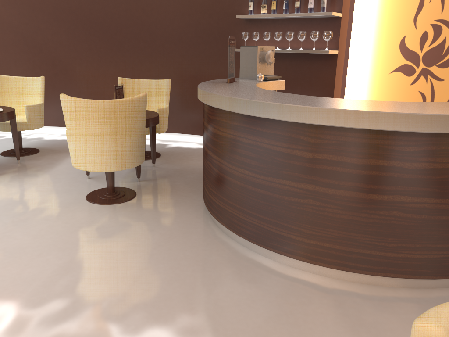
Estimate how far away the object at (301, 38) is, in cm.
487.6
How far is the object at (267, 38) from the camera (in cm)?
513.9
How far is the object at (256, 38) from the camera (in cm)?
522.0
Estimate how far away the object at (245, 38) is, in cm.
529.3
